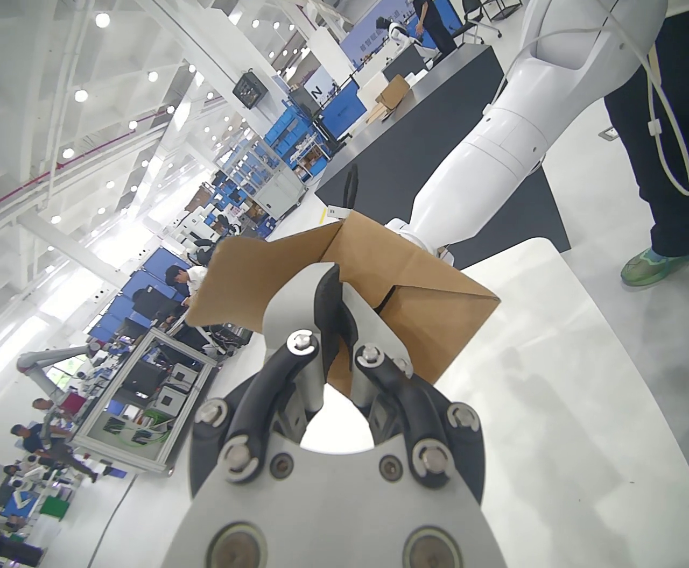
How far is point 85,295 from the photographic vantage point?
16.885 feet

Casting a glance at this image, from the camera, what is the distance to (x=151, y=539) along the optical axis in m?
1.865

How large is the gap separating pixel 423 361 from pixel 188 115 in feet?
25.275

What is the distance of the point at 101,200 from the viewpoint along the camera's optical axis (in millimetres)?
5561

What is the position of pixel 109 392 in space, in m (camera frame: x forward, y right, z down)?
(2.275, -2.119, 0.981)

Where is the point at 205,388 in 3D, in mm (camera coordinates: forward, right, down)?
(2995, -1551, 1201)

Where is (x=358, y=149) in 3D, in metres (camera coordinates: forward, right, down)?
(0.981, 0.088, -0.531)

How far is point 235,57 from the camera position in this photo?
4.762m

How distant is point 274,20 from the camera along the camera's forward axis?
5197 mm

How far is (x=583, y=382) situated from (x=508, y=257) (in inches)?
10.35

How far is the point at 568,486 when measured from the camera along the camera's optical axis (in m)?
0.257

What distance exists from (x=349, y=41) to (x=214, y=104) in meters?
3.447

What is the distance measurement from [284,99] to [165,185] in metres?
3.557

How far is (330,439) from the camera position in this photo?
533 mm

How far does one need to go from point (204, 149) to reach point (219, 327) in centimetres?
553.2

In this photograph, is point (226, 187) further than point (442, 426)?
Yes

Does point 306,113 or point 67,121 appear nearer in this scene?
point 67,121

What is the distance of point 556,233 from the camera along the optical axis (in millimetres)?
1041

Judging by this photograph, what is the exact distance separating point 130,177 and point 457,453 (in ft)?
26.546

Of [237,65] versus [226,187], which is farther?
[226,187]

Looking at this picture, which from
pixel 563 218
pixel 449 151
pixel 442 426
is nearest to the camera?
pixel 442 426

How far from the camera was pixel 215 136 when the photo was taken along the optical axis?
20.532ft

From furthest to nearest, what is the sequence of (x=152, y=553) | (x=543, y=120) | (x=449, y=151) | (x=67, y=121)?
(x=67, y=121)
(x=152, y=553)
(x=449, y=151)
(x=543, y=120)
